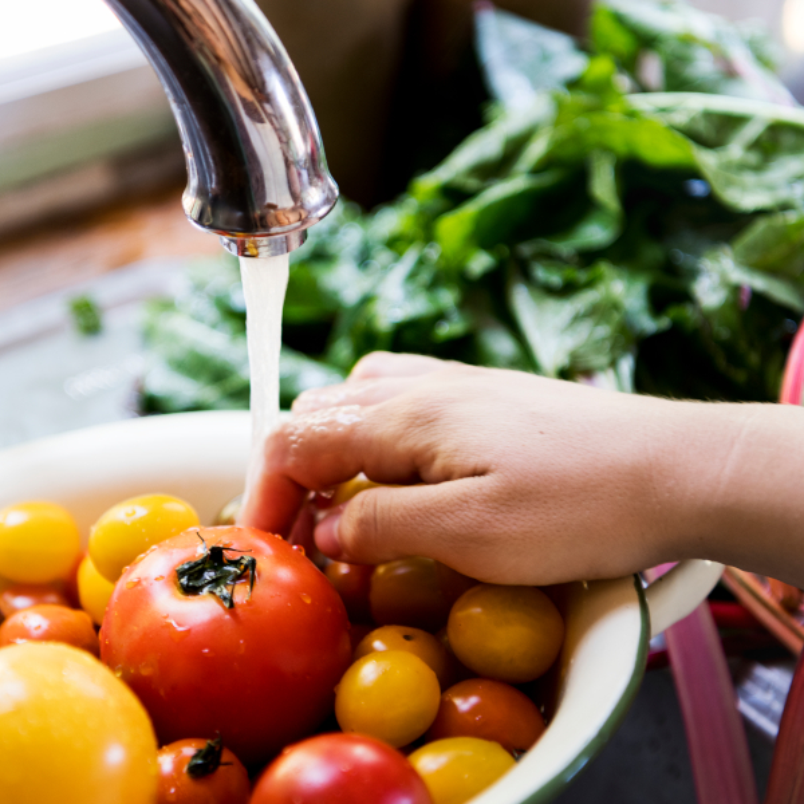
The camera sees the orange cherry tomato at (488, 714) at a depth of 36.8 cm.
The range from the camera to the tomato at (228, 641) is 36.3 cm.
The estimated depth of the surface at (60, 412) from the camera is 64.8 cm.
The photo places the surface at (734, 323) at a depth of 59.1 cm.
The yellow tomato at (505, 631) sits 37.4 cm from the camera.
